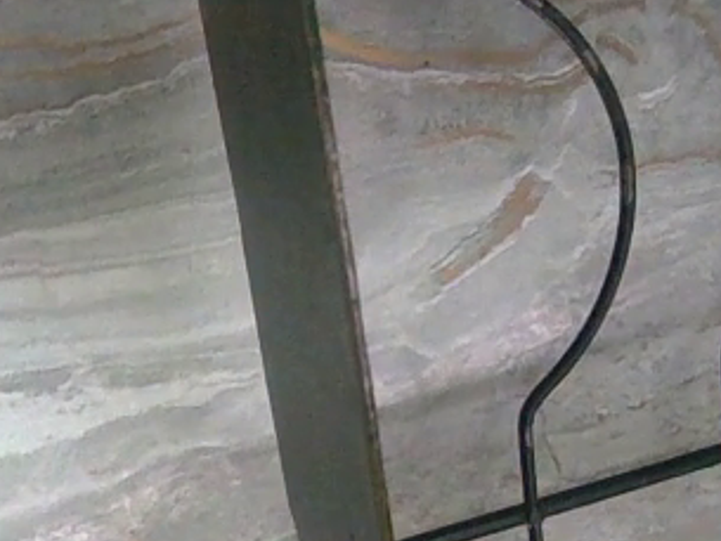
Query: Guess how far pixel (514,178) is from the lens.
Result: Roughly 15.0 centimetres
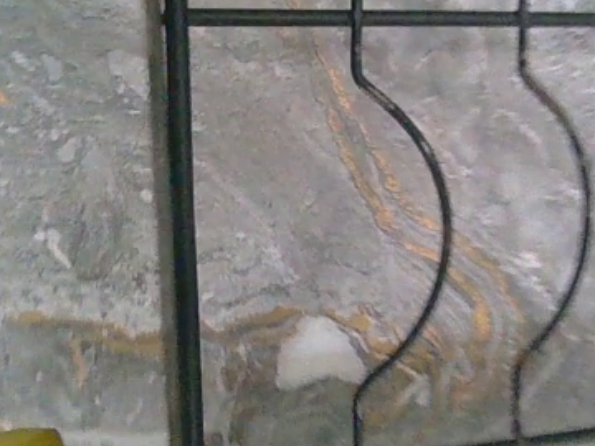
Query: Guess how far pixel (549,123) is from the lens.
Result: Roughly 15.5 centimetres
